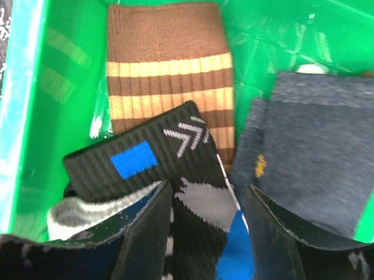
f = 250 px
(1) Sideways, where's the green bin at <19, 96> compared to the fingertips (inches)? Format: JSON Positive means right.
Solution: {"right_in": -3}
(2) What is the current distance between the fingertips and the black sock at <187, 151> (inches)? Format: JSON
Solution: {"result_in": 1}
